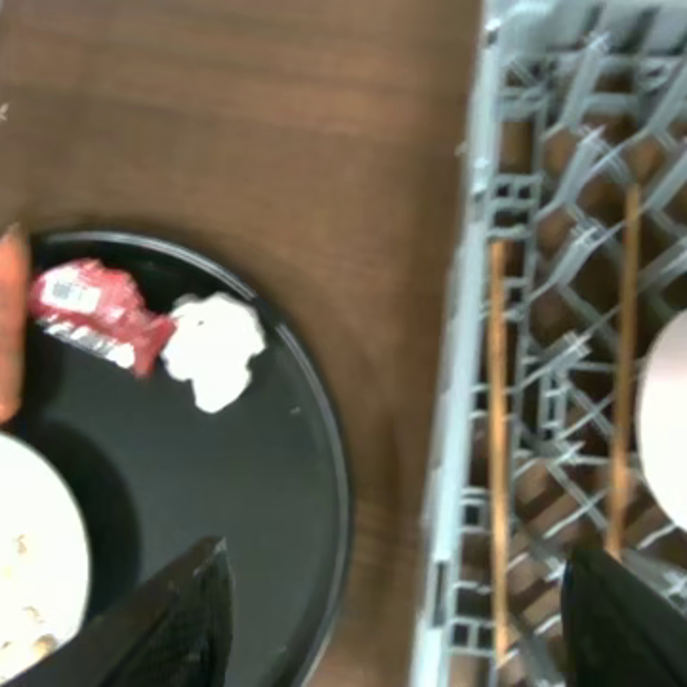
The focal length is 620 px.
Where does the stick located at (628, 294) sit, left or right, with respect to the gripper?
right
How far ahead of the fingertips, in the direction they point, is the white tissue located at (216, 340) in m? Leave out the unit.
0.279
If the hand keeps moving straight where it points, how far until the fingertips are level with the stick located at (628, 294) in m? Leave out the unit.
0.283
distance left right from fingers to the white tissue located at (216, 340) in m?
0.109 left
